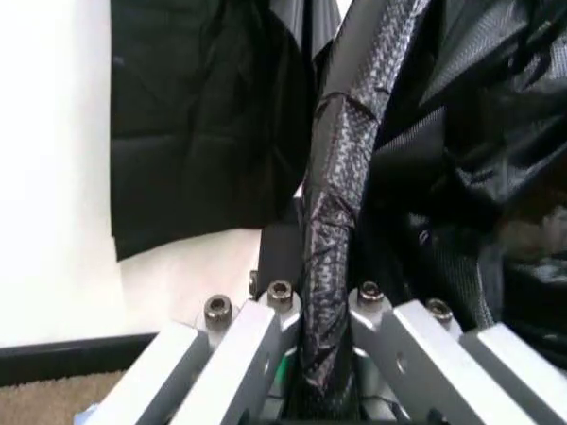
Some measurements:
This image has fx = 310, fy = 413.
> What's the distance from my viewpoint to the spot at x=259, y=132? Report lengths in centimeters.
Around 40 cm.
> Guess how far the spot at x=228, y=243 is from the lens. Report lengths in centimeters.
Around 48 cm.
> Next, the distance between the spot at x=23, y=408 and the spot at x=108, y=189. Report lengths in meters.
Around 0.26 m.
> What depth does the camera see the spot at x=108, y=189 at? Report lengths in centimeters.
Around 38 cm.
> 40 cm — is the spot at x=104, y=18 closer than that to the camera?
Yes.
